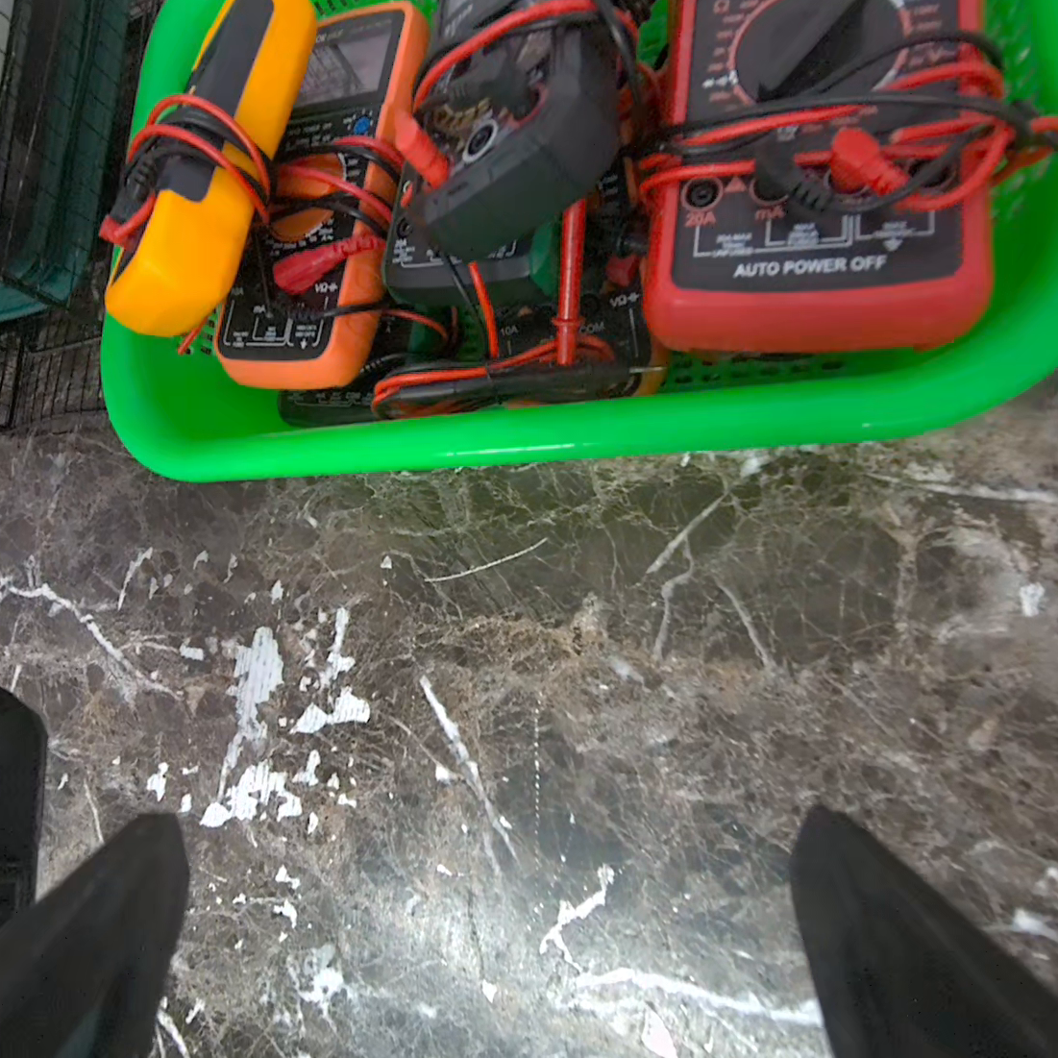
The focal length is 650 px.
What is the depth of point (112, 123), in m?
0.35
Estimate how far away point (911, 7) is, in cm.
18.2
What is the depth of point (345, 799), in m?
0.32
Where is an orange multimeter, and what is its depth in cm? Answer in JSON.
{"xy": [297, 323], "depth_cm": 27.5}
